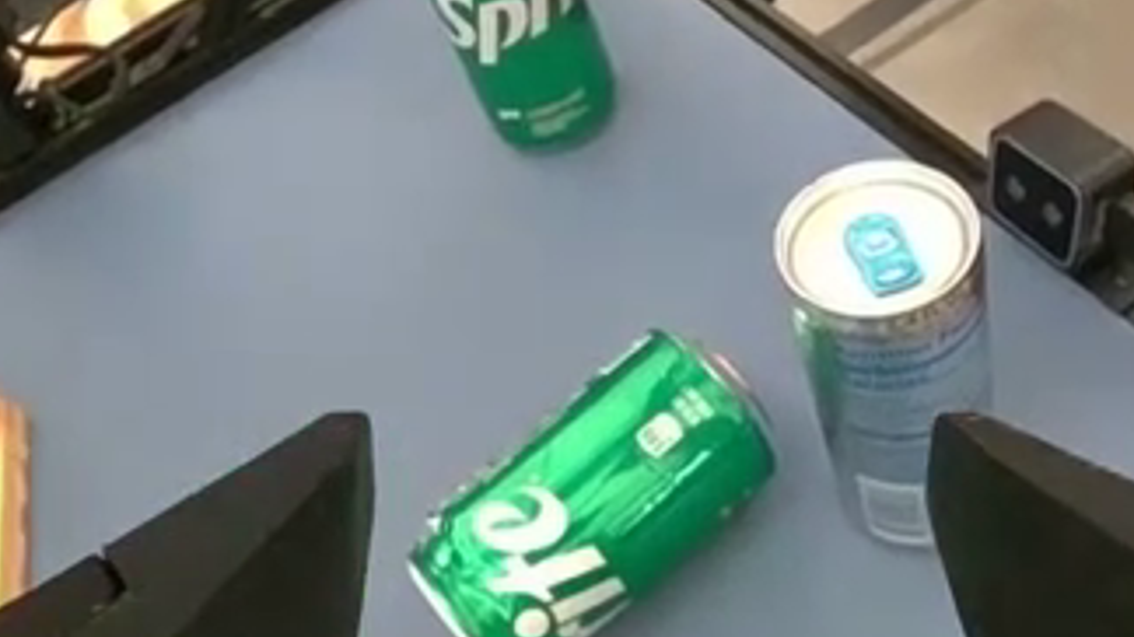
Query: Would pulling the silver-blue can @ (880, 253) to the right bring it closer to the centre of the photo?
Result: No.
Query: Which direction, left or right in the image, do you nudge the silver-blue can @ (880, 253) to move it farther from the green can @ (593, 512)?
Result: Right.
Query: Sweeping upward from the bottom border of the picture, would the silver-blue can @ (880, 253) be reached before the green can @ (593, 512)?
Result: No.
